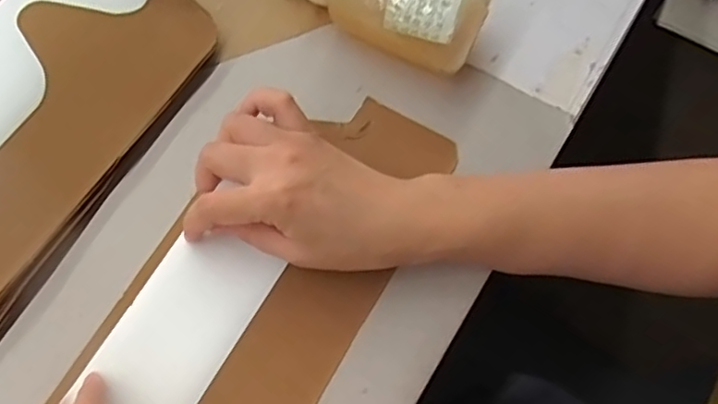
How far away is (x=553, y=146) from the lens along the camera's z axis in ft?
1.463

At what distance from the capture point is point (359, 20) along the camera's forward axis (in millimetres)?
422

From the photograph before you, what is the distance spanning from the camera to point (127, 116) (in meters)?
0.390

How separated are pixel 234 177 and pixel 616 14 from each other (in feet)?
1.023

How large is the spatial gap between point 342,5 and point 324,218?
0.168m

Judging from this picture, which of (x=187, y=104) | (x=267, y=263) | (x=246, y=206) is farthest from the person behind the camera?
(x=187, y=104)

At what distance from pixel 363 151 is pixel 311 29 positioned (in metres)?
0.098

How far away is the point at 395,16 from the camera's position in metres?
0.407

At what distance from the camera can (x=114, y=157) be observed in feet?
1.251

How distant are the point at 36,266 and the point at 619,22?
43.9 cm

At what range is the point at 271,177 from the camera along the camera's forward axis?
327 mm

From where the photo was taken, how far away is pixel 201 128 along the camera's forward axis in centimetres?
41.1

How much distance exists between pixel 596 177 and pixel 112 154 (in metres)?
0.301

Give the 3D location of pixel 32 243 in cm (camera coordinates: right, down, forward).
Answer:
(-20.5, 2.5, 34.4)

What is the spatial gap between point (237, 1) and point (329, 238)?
216 mm

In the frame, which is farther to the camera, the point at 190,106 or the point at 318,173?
the point at 190,106

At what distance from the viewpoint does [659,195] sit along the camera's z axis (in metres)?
0.388

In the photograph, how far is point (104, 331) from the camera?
0.339 metres

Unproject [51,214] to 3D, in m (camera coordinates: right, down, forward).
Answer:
(-0.197, 0.007, 0.353)

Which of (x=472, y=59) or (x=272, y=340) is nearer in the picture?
(x=272, y=340)

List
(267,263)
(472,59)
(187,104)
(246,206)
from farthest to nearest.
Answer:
(472,59), (187,104), (267,263), (246,206)

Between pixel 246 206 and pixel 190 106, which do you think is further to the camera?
pixel 190 106

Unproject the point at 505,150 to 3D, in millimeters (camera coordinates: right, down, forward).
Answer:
(92, -33, 436)
